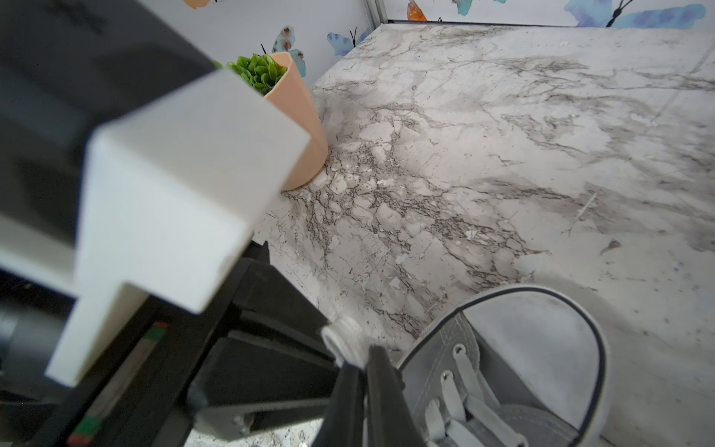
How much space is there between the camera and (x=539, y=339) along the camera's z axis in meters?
0.136

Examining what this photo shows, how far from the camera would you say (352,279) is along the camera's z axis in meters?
0.251

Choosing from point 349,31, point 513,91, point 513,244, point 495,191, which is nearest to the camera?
point 513,244

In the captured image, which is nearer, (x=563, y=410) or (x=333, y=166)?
(x=563, y=410)

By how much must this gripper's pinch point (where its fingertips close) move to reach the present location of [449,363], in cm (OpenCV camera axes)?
(5.4, 3.0, 5.7)

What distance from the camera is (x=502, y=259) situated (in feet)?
0.678

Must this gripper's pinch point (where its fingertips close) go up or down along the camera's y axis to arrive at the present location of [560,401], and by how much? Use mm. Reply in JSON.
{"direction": "down", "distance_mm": 31}

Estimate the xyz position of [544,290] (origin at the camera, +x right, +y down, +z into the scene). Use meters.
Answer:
(0.112, 0.039, 0.151)

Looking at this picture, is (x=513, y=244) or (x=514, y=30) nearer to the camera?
(x=513, y=244)

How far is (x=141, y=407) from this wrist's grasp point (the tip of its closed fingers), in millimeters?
65

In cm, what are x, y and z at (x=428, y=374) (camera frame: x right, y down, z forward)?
(4.4, 8.9, 15.7)

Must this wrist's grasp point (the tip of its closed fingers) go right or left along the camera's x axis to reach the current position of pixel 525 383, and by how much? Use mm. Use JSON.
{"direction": "right", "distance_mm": 85}

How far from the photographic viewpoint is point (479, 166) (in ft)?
0.863

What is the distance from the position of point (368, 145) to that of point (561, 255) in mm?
249

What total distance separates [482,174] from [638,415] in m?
0.190

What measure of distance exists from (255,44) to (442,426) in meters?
0.633

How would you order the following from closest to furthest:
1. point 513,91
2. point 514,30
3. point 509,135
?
point 509,135, point 513,91, point 514,30

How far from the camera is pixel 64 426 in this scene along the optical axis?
0.202ft

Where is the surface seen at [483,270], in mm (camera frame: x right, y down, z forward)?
(103, 38, 207)

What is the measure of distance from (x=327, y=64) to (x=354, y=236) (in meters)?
0.503

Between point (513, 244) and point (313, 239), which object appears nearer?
point (513, 244)

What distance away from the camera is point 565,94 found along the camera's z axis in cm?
27.0

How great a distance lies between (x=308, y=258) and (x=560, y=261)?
23.3 cm

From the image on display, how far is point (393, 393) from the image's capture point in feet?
0.234

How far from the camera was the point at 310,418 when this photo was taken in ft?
0.323

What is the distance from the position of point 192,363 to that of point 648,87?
0.398m

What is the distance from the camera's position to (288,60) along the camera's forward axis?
31.1 cm
